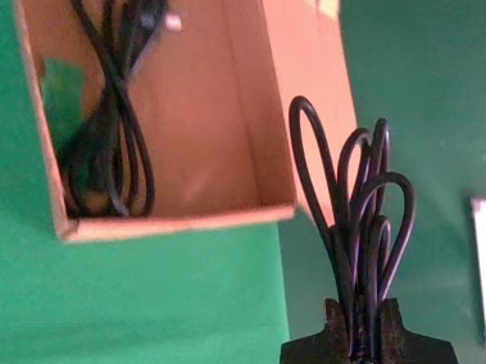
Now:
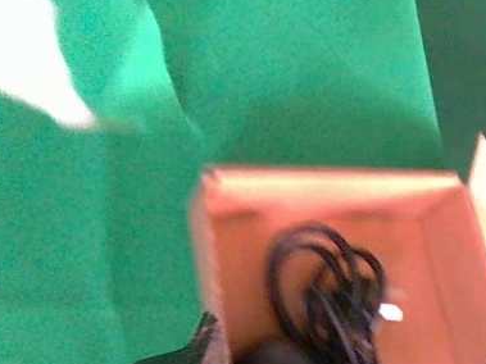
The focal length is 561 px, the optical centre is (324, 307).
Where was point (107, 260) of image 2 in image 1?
out of view
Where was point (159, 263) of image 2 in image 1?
out of view
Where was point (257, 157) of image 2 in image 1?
out of view
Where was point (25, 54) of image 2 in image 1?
out of view
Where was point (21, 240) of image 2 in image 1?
out of view
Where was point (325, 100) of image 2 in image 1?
out of view
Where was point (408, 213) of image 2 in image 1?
out of view
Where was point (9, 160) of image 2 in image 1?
out of view
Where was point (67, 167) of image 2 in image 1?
out of view
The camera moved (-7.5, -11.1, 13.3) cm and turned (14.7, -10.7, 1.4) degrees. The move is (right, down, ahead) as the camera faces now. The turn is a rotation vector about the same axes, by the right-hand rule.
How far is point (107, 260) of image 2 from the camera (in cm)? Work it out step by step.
Match in image 1: out of view, so can't triangulate
Estimated depth ~ 32.3 cm
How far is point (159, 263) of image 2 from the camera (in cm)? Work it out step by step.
Match in image 1: out of view, so can't triangulate
Estimated depth ~ 33.5 cm
